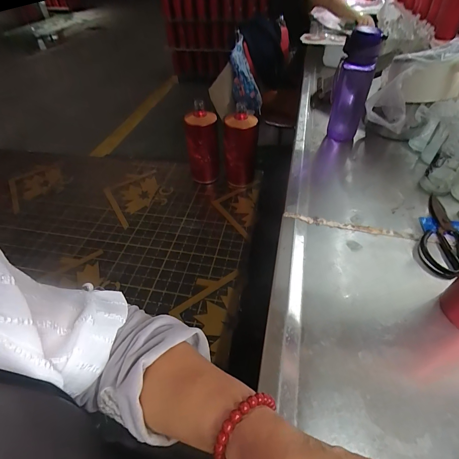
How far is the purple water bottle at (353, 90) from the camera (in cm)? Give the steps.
Endpoints: (369, 26), (336, 141)
Actual size ≈ 27.8 cm
Size in pixels = √((369 - 336)² + (141 - 26)²) = 120 px
Focal length ≈ 290 px
Distance from the camera = focal length × actual size / size in pixels = 290 × 27.8 / 120 = 67.2 cm
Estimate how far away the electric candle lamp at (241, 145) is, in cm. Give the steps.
Endpoints: (240, 103), (240, 187)
Actual size ≈ 21.6 cm
Size in pixels = 187 - 103 = 84 px
Distance from the camera = focal length × actual size / size in pixels = 290 × 21.6 / 84 = 74.6 cm
